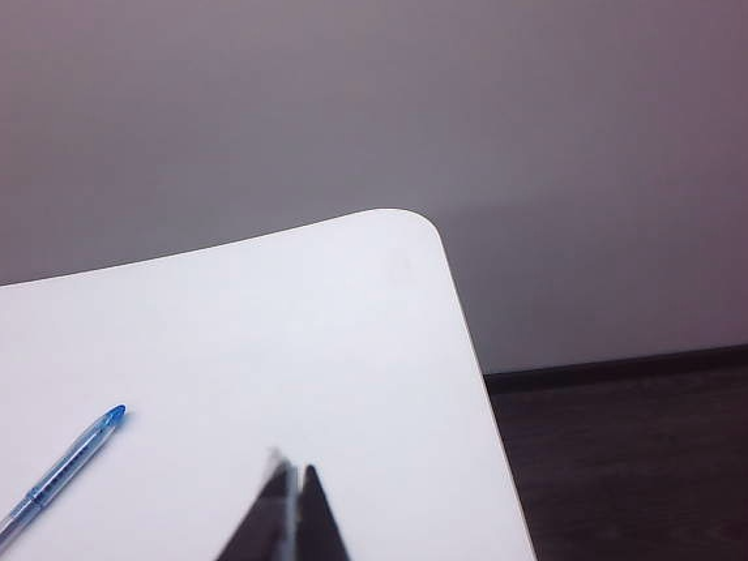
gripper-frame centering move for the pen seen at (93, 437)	14.4 centimetres left, 19.3 centimetres down
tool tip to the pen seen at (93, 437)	29.5 centimetres
